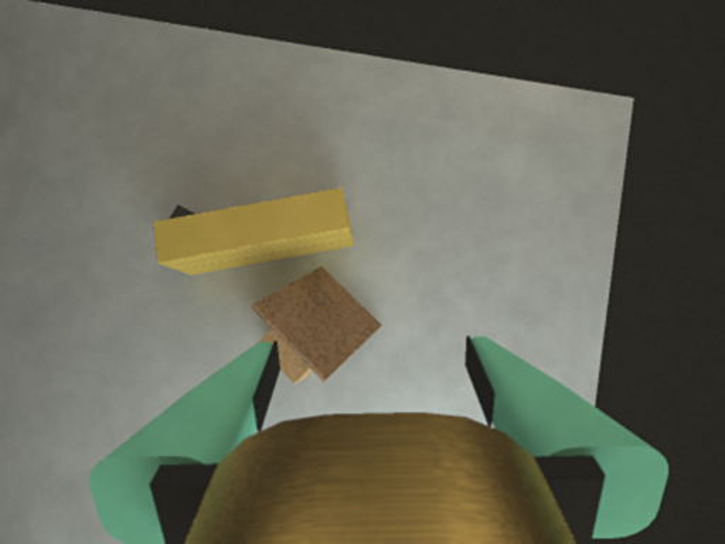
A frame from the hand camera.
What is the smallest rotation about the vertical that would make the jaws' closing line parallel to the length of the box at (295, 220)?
8°.

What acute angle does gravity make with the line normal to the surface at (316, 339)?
53°.

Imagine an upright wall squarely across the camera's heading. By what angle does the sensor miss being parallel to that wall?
81°.

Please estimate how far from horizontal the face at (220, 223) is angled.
0°.

